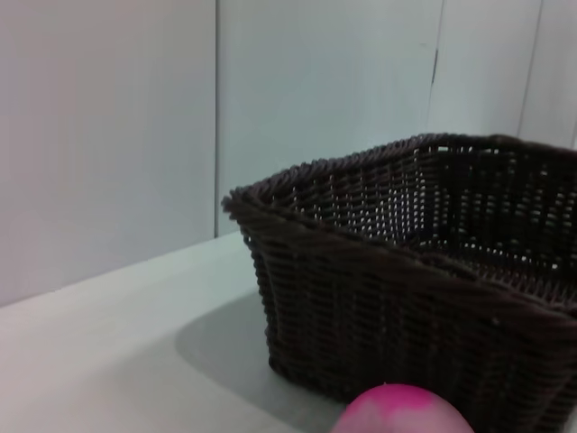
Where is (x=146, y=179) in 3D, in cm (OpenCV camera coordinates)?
(-13.5, -3.9, 54.5)

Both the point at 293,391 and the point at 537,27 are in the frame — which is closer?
the point at 293,391

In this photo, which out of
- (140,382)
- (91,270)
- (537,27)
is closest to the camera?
(140,382)

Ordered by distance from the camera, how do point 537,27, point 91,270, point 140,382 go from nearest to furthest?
point 140,382, point 91,270, point 537,27

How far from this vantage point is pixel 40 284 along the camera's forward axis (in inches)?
19.61

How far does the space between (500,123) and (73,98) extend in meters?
0.842

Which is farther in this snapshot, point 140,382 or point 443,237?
point 443,237

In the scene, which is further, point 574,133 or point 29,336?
point 574,133

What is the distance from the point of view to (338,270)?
1.091 ft

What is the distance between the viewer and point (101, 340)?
1.453ft

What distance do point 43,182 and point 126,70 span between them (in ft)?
0.402

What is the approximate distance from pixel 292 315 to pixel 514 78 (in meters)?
0.858

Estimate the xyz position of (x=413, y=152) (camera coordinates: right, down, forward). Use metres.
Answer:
(0.140, -0.072, 0.590)

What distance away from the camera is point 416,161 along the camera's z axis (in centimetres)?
59.4

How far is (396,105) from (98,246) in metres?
0.482

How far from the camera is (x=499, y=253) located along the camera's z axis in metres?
0.613

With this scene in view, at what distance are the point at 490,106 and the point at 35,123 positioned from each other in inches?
32.06

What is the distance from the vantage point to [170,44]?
520mm

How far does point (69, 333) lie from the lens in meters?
0.451

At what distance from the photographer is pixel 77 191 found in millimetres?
496

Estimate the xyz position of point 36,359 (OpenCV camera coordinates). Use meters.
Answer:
(-0.184, 0.105, 0.416)

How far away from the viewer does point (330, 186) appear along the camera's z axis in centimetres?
50.3

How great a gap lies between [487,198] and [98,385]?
1.447 ft
